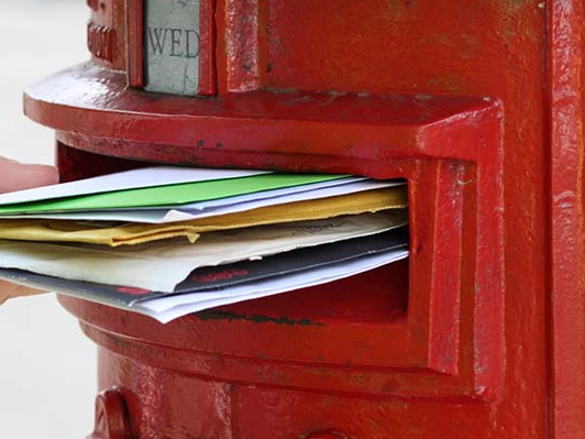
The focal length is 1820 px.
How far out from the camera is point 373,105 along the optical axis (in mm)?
1417

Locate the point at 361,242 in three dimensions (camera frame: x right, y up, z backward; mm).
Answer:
(54, -18, -1450)

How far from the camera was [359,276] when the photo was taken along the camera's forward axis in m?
1.54

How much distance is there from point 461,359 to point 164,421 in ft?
1.00

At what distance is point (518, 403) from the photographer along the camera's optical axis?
1.45 meters

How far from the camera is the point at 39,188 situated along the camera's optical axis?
4.88 feet

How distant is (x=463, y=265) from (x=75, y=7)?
7526mm

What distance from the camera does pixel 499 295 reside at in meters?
1.43

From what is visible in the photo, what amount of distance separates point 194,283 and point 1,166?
1.80ft

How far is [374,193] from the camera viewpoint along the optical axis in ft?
4.71

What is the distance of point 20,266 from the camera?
143cm

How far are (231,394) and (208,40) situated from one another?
0.30 metres

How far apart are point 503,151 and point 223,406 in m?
0.33

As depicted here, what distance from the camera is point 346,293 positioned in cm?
151

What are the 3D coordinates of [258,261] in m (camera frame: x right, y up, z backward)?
(-0.03, -0.03, -1.44)

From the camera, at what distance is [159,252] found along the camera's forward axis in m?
1.41

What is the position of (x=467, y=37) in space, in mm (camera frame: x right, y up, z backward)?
(135, 139, -1407)

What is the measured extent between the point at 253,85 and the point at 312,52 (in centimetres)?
5
